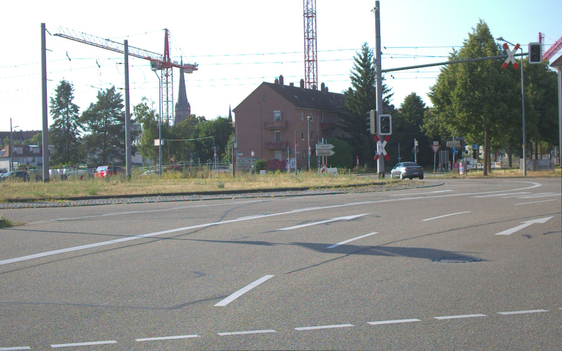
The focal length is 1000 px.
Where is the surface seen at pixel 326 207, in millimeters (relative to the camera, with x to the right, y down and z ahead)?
(1272, 954, 27110)

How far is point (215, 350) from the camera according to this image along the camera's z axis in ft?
25.8

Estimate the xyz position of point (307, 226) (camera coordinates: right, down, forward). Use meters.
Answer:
(0.58, 1.12, 20.85)

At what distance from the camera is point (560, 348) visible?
7994mm

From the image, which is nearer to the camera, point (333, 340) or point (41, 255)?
point (333, 340)

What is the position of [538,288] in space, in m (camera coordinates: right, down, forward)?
(2.96, 1.32, 11.46)

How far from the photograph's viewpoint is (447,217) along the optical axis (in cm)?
2267

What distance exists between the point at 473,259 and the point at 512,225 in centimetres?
618

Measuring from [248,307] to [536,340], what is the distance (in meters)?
3.00

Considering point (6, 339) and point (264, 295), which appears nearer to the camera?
point (6, 339)

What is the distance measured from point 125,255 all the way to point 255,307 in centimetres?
578

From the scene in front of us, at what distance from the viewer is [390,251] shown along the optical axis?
15865 millimetres

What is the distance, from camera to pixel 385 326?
9008 millimetres

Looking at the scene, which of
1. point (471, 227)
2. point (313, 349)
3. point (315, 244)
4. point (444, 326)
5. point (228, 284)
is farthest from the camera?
point (471, 227)

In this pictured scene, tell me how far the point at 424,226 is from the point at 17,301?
37.3 feet

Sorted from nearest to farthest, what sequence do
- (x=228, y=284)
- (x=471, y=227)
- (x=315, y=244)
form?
(x=228, y=284) → (x=315, y=244) → (x=471, y=227)

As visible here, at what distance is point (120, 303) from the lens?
10414 mm

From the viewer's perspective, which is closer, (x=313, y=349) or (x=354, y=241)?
(x=313, y=349)

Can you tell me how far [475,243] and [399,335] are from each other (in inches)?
340

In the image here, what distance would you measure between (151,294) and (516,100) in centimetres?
6877

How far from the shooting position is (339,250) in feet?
52.6

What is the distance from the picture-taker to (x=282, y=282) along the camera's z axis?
12.1 metres

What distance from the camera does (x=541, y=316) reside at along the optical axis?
9592 mm
